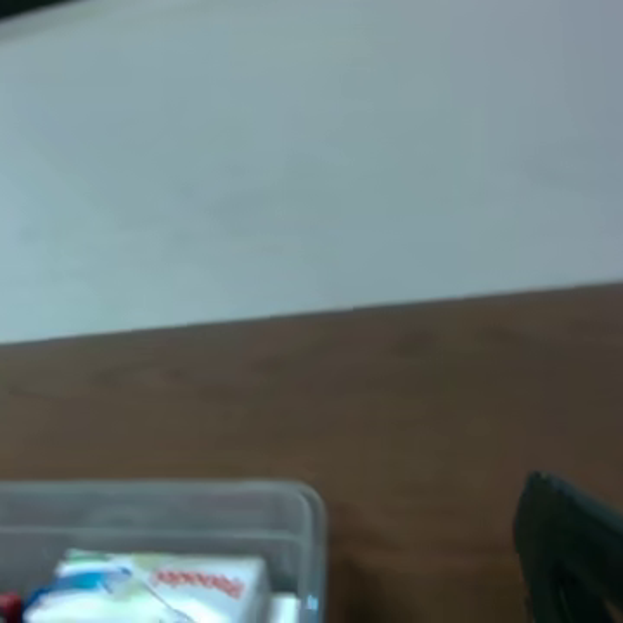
Lining the jaws up with the white packet at (x=158, y=582) requires a translation of four centimetres to the left and eighteen centimetres down.
From the fingertips, the distance to the container at (x=234, y=545) comes to twenty-four centimetres.
The z-distance from the camera to the white packet at (x=158, y=582) is thirty centimetres.
